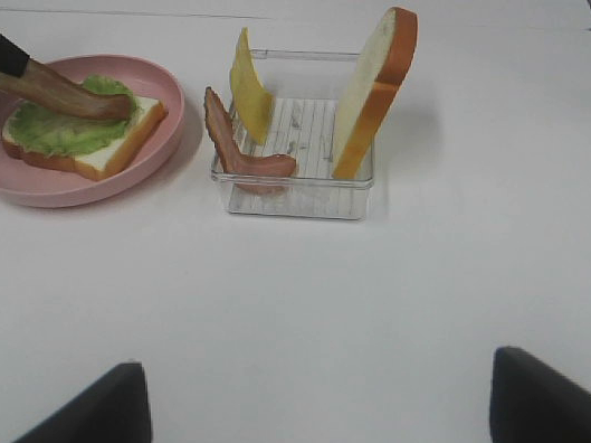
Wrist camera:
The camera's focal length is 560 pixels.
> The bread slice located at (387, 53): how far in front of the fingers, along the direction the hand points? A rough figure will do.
35 cm
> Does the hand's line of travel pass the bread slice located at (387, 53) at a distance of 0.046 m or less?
no
